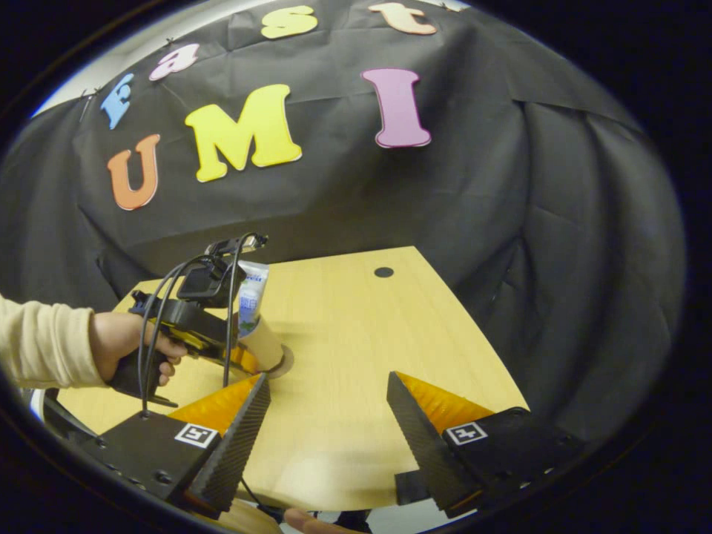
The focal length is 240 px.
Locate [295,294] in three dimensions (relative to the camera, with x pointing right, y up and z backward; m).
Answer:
(-0.149, -0.078, -0.571)

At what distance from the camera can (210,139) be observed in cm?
55.1

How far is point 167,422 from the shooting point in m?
0.055

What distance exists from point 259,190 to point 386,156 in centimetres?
39.0

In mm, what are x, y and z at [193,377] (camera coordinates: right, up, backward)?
(-299, -237, -321)

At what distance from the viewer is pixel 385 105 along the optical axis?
1.724 feet

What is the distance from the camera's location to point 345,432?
0.247 meters

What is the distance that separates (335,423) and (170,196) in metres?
0.886

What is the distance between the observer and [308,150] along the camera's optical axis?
594 mm

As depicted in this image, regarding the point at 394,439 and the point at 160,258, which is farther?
the point at 160,258

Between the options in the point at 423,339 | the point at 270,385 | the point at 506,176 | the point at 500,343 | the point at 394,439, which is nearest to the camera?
the point at 394,439

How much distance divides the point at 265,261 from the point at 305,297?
28.2 cm

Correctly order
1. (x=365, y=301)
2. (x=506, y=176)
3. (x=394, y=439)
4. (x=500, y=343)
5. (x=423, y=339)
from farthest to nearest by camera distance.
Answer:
(x=500, y=343)
(x=506, y=176)
(x=365, y=301)
(x=423, y=339)
(x=394, y=439)

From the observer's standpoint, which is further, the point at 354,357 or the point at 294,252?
the point at 294,252

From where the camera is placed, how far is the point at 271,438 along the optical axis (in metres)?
0.232

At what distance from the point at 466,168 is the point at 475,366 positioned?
630 mm

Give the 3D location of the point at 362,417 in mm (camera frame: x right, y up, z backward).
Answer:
(15, -237, -268)

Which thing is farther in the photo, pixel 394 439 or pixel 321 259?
pixel 321 259

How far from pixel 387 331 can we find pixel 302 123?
65.2 centimetres

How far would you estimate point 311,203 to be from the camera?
2.201 feet

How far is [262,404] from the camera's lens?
116 mm

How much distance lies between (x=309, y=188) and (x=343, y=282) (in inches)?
12.81

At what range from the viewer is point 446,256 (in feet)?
2.552
